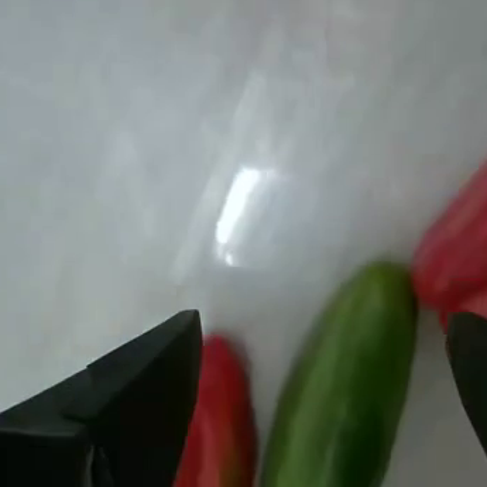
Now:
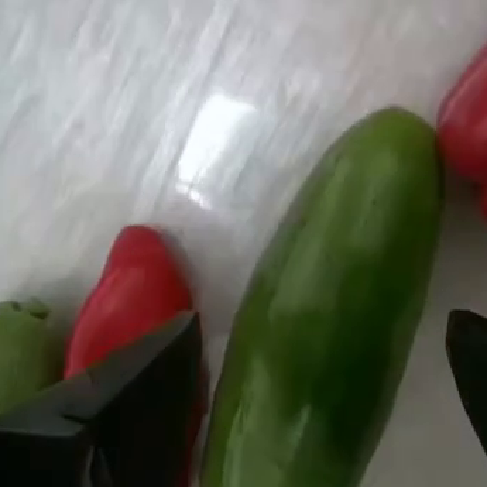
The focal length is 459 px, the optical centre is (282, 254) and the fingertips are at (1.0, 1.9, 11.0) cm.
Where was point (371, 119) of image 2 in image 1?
[368, 266]
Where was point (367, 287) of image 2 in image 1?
[369, 372]
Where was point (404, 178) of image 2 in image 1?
[389, 304]
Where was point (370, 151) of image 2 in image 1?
[367, 286]
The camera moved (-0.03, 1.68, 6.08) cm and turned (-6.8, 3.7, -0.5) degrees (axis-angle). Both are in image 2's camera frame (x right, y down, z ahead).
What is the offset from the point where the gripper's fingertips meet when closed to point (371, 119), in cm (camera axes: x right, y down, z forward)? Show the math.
Same point in image 1: (368, 266)
Lens distortion: small
With the camera's turn undone = (368, 266) rotated by (6.8, -3.7, 0.5) degrees = (338, 212)
Parallax in y = 212 - 119 = 93 px
Pixels from centre = 212 - 254 = -42 px
Depth = (focal length * move down - pixels from centre * move ahead) / parallax = (459 * 1.68 - (-42) * 6.08) / 93 = (771.12 - (-255.36)) / 93 = 1026.48 / 93 = 11.0 cm
Right of the camera = (x - centre x) * depth / focal length = (371 - 282) * 11.0 / 459 = 2.1 cm
Down from the camera = (y - centre y) * depth / focal length = (119 - 254) * 11.0 / 459 = -3.2 cm
Offset = (right, down, depth) - fingertips = (2.1, -3.2, 11.0) - (1.0, 1.9, 11.0) = (1.1, -5.1, 0.0) cm
Would the fingertips close on that exact spot? no
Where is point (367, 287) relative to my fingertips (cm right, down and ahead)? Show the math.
Same point in image 1: (369, 372)
Lens distortion: small
With the camera's turn undone = (369, 372) rotated by (6.8, -3.7, 0.5) degrees = (336, 315)
Parallax in x = 336 - 367 = -31 px
Pixels from centre = 336 - 282 = 54 px
Depth = (focal length * move right - pixels from centre * move ahead) / parallax = (459 * (-0.03) - 54 * 6.08) / (-31) = (-13.77 - 328.32) / (-31) = -342.09 / (-31) = 11.0 cm
Right of the camera = (x - centre x) * depth / focal length = (367 - 282) * 11.0 / 459 = 2.0 cm
Down from the camera = (y - centre y) * depth / focal length = (287 - 254) * 11.0 / 459 = 0.8 cm
Offset = (right, down, depth) - fingertips = (2.0, 0.8, 11.0) - (1.0, 1.9, 11.0) = (1.0, -1.1, 0.0) cm
Would the fingertips close on that exact spot? maybe
